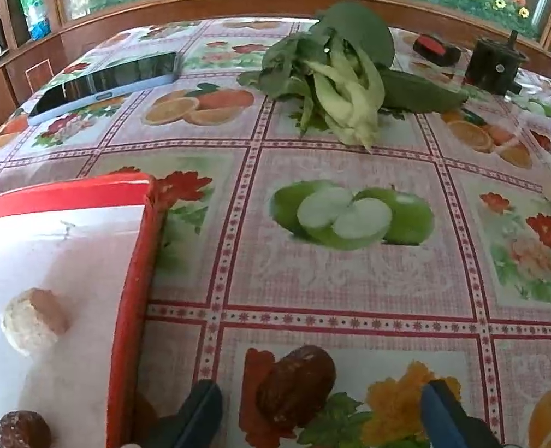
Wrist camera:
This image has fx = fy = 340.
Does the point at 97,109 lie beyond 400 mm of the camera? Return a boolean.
False
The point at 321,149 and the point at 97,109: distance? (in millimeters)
219 mm.
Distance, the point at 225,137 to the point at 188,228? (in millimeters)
83 mm.
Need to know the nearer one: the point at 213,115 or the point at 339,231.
The point at 339,231.
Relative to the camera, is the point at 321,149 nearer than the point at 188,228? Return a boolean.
False
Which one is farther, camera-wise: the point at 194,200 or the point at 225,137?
The point at 225,137.
